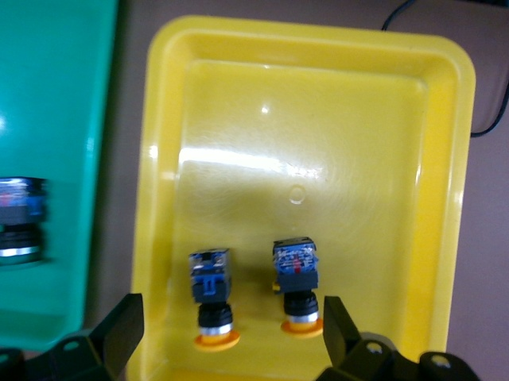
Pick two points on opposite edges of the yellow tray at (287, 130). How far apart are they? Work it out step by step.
Physical size ≈ 26.4 cm
Edges: (138, 196), (459, 221)
Size in the image = √((459 - 138)² + (221 - 196)²) = 322 px
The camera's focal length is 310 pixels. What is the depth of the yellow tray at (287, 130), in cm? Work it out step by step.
Depth = focal length · physical size / size in the image = 310 · 26.4 / 322 = 25.4 cm
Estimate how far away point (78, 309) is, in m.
0.262
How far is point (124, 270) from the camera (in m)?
0.281
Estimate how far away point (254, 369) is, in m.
0.285
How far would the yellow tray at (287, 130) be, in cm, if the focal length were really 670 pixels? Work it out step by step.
Depth = focal length · physical size / size in the image = 670 · 26.4 / 322 = 54.9 cm
